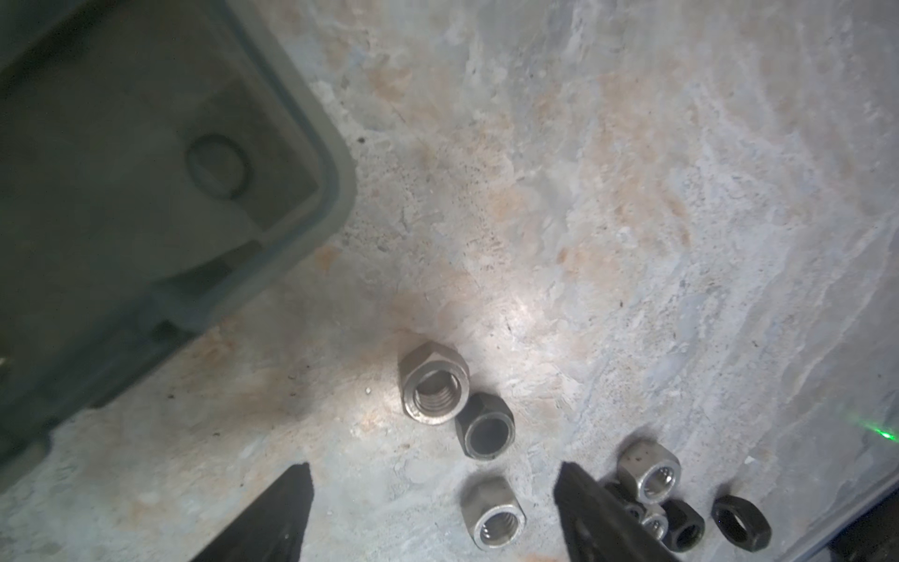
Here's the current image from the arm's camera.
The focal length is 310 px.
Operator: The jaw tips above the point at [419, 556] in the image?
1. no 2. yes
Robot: 2
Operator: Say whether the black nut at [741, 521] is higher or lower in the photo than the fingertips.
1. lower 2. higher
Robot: 1
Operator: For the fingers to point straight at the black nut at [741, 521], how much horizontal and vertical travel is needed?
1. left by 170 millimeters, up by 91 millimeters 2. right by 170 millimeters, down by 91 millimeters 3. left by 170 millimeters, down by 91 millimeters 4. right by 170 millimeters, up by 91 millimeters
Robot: 2
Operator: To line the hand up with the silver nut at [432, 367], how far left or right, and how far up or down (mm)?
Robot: Right by 0 millimeters, up by 17 millimeters
